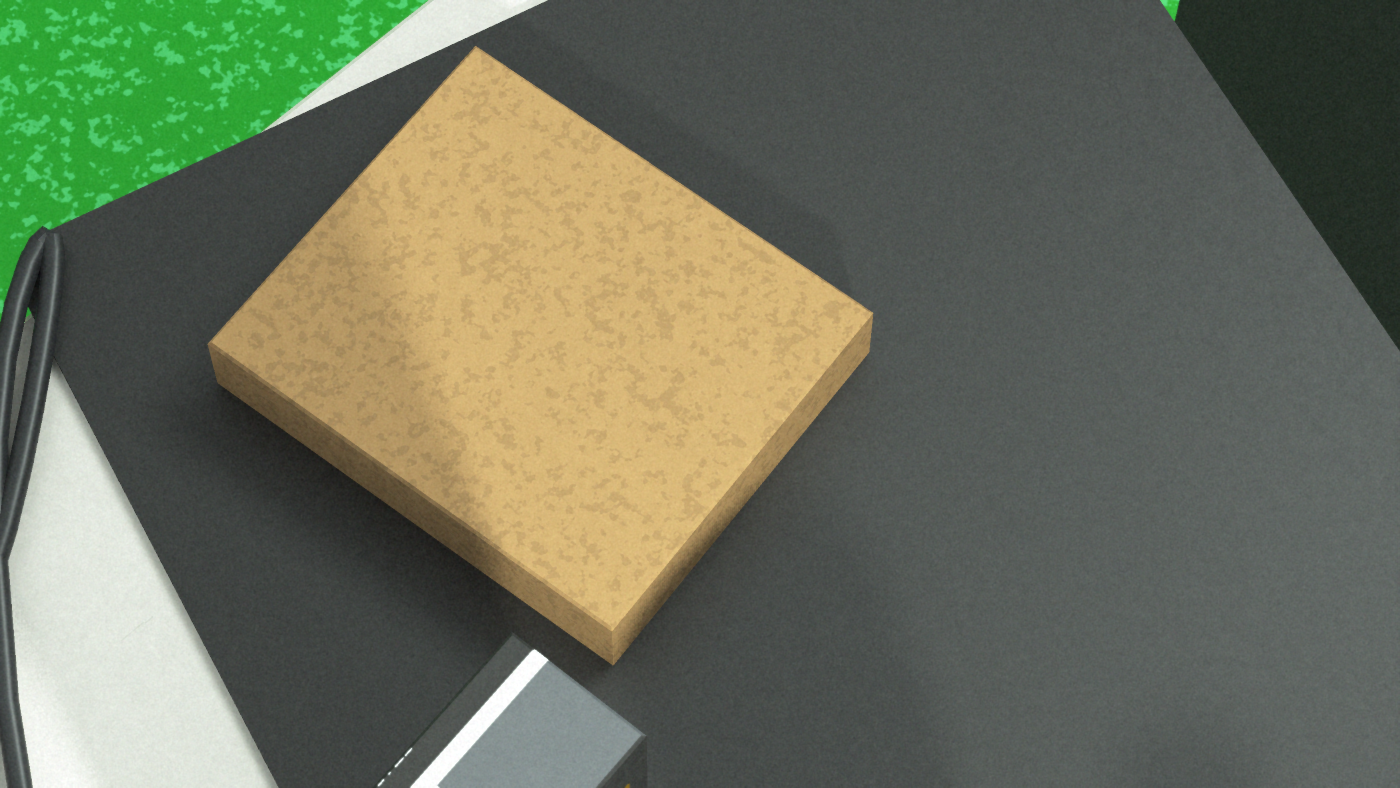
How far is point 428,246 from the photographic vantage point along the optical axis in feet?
3.386

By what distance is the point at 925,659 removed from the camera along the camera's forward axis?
101.1 centimetres

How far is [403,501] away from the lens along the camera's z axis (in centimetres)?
101.6

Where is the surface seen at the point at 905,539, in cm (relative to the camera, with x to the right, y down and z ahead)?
(5.5, 3.9, 102.5)

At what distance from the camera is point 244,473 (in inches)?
40.64

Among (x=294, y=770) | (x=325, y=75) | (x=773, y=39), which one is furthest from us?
(x=325, y=75)

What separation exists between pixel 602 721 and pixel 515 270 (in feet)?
0.795

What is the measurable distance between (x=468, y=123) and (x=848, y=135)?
108 millimetres

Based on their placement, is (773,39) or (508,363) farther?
(773,39)

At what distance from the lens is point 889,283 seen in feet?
3.469

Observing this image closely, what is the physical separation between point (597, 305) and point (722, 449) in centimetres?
5.3

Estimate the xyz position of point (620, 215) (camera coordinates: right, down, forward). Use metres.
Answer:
(-0.021, -0.048, 1.036)

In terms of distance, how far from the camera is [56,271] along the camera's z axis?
105.1 cm

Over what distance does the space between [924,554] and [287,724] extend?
173 mm

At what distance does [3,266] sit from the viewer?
1809mm

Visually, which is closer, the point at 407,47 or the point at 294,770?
the point at 294,770

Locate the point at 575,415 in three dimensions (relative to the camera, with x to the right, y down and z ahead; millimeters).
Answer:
(-33, 6, 1011)

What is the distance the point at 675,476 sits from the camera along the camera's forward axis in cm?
100.4

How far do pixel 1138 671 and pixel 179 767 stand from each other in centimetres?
25.1

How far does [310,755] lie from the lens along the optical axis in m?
0.999

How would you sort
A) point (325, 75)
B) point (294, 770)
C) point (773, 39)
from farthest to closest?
point (325, 75), point (773, 39), point (294, 770)

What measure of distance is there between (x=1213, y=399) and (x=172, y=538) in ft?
0.924

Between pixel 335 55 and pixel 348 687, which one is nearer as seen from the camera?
pixel 348 687
